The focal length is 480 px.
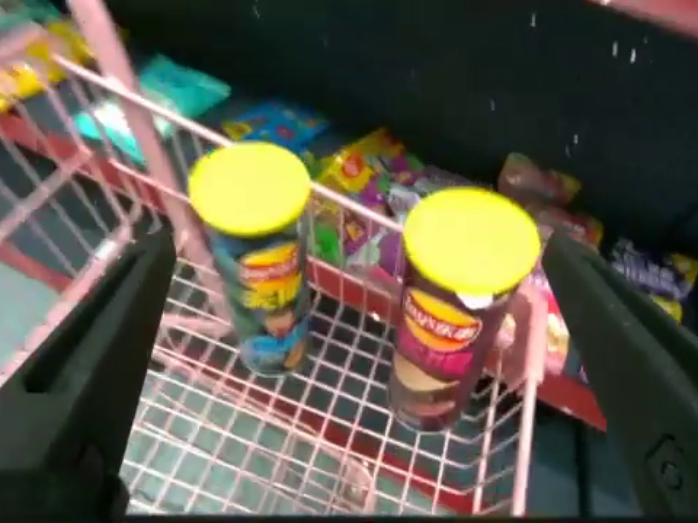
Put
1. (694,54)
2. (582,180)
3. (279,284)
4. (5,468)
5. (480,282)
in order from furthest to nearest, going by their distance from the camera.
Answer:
1. (582,180)
2. (694,54)
3. (279,284)
4. (480,282)
5. (5,468)

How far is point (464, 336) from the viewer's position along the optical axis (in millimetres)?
273

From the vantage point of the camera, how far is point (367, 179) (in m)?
0.692

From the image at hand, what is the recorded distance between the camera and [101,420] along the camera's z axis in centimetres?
8.2

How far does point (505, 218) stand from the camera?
26.3cm

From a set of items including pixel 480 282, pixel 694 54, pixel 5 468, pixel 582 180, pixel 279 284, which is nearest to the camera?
pixel 5 468

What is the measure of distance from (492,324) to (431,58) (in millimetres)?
499

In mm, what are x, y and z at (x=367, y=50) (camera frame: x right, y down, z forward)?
(25, -301, 678)

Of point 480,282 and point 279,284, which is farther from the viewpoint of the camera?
point 279,284

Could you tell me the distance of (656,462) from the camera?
0.280 feet

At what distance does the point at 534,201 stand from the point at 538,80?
18.5 centimetres

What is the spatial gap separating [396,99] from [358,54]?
0.085m

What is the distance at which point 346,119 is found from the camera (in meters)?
0.775

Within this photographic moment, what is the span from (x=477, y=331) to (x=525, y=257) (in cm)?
5.1

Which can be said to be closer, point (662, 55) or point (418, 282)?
point (418, 282)

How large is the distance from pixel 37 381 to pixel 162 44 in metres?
0.866

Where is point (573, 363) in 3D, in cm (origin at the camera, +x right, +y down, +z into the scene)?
(26.6, 12.3, 57.0)

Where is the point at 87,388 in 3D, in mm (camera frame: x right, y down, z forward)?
(-44, 22, 77)

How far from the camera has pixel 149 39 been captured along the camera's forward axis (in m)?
0.803

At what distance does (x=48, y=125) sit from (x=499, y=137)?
65.9 cm

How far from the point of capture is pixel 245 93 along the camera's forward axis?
0.778 meters

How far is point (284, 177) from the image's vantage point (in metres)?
0.292

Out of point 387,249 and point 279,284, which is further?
point 387,249
